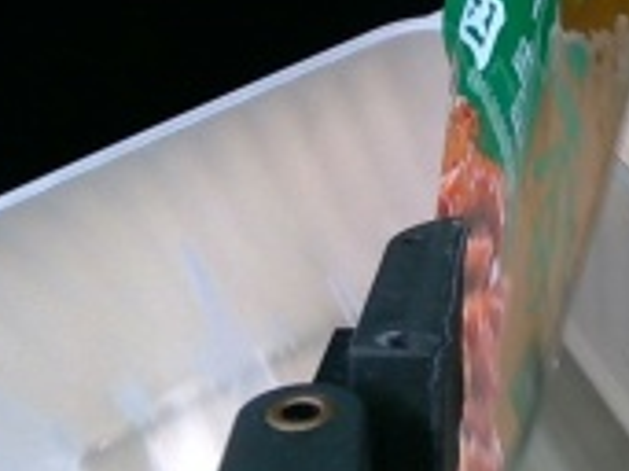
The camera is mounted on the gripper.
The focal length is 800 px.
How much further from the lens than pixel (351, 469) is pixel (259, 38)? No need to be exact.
86 centimetres
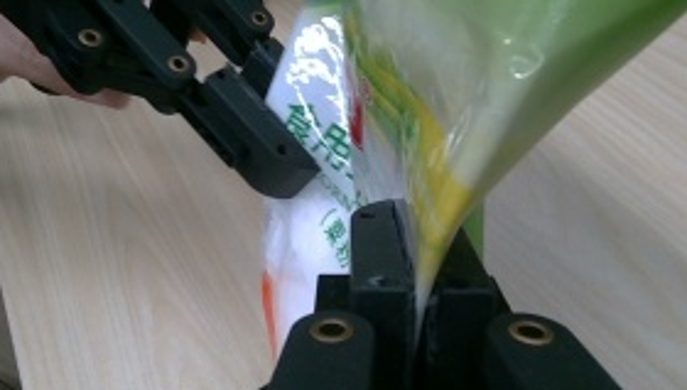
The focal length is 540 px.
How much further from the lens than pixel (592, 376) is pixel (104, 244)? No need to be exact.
22 centimetres
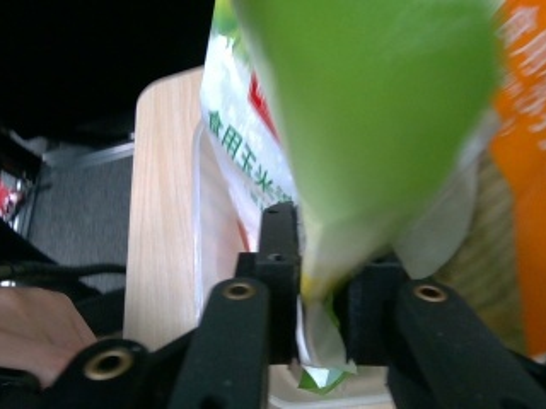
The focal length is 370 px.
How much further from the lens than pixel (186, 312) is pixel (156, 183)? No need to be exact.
5 centimetres
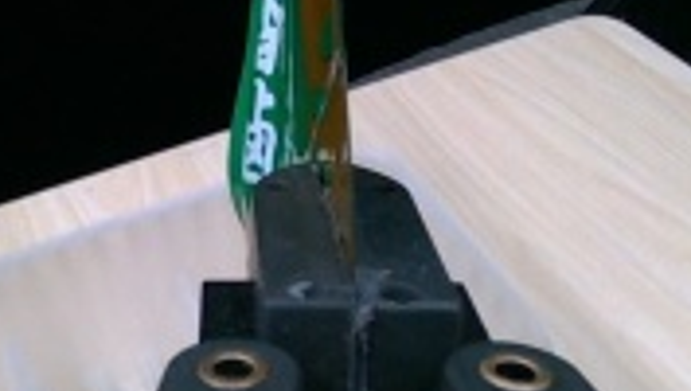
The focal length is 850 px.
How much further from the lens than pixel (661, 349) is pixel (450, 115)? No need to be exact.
13 centimetres
